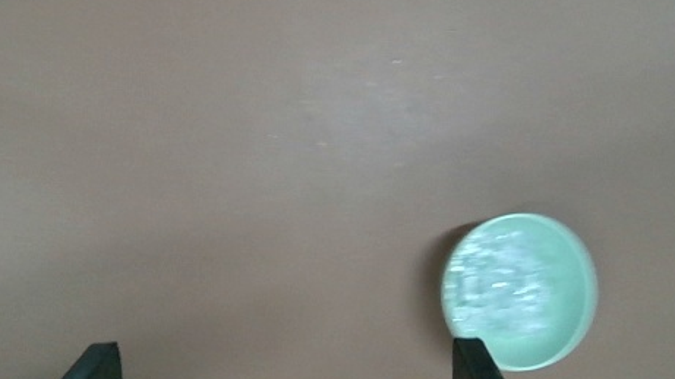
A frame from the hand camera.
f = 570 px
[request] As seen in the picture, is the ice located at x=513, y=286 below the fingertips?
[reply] No.
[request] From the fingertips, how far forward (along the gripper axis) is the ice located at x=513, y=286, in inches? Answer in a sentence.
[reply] The forward distance from the fingertips along the gripper's axis to the ice located at x=513, y=286 is 13 inches.
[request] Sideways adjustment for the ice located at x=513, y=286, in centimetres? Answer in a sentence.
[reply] To line the gripper up with the ice located at x=513, y=286, it needs to move 18 centimetres right.
